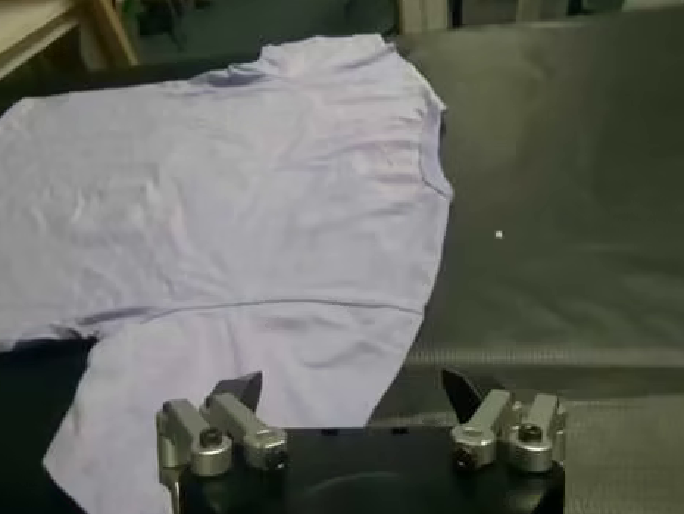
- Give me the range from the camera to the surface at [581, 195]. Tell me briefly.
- About 365 millimetres from the camera.
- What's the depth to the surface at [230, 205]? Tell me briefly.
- The depth is 395 millimetres.
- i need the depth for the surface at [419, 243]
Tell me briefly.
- 342 millimetres, roughly.
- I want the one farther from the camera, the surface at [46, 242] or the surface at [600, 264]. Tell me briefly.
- The surface at [46, 242] is the farther one.
